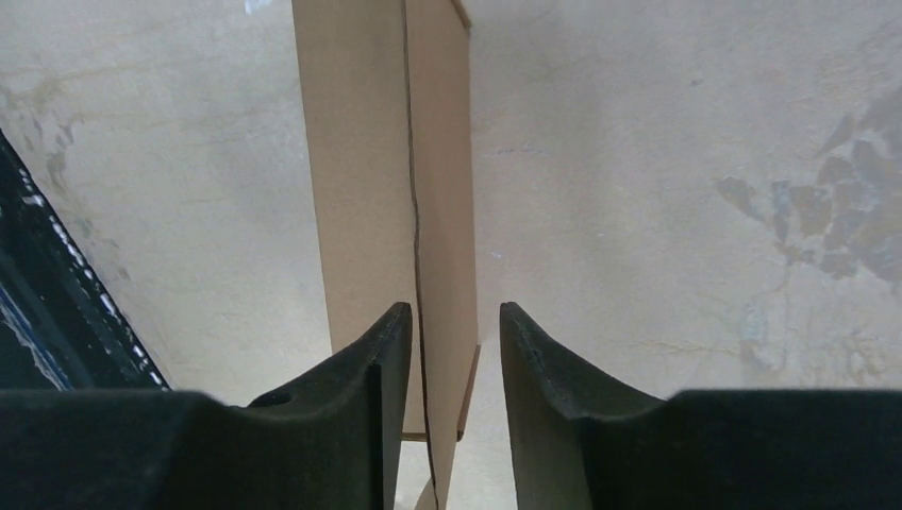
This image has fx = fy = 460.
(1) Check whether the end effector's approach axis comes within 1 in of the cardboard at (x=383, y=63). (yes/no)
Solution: No.
